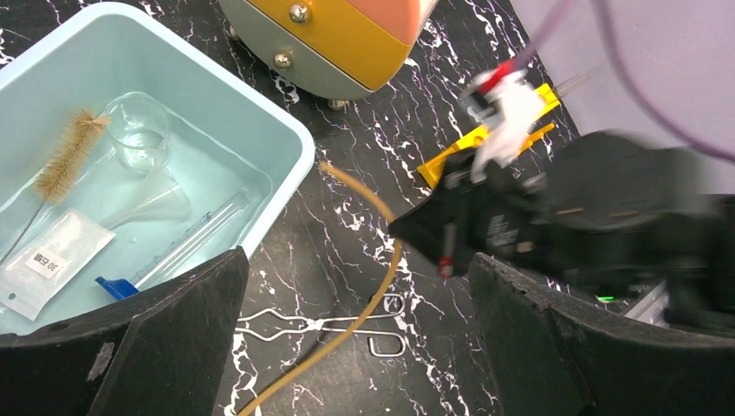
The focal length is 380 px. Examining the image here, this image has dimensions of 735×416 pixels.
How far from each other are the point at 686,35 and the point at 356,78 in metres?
0.544

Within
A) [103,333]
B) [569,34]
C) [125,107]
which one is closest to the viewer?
[103,333]

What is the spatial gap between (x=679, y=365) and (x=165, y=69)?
15.60 inches

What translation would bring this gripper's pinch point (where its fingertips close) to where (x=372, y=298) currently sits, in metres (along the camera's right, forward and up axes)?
(0.017, 0.320, -0.091)

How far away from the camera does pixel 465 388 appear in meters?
0.488

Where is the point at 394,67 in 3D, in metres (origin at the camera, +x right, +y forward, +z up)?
(0.036, 0.399, 0.154)

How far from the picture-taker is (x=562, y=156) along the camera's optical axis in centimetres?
19.2

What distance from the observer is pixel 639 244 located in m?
0.179

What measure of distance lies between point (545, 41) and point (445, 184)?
638 millimetres

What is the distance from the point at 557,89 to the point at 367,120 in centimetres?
45.8

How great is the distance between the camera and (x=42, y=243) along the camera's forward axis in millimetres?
345

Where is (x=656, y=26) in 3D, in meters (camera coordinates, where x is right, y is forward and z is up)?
(0.481, 0.602, 0.301)

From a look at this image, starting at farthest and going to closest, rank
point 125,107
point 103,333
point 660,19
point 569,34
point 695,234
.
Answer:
point 569,34, point 660,19, point 125,107, point 695,234, point 103,333

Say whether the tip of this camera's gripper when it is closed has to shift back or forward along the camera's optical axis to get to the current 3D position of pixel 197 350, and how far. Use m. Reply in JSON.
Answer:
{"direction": "back", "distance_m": 0.044}

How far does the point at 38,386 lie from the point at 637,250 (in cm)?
22.6

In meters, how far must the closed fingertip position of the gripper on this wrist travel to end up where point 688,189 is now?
0.145

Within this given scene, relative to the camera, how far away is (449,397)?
0.476 m

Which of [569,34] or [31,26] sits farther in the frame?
[569,34]

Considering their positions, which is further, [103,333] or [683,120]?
[683,120]

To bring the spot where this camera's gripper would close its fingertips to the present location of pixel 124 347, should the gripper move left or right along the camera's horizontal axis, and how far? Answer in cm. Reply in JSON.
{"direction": "left", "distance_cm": 4.4}

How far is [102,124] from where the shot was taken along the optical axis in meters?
0.341

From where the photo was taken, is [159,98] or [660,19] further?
[660,19]

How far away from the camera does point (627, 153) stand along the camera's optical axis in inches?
6.96

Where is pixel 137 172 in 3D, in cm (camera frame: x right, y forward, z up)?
(-24.1, 40.1, 4.3)

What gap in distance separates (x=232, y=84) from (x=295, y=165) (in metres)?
0.089

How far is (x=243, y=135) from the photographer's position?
374 millimetres

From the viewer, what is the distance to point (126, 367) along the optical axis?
0.074 meters
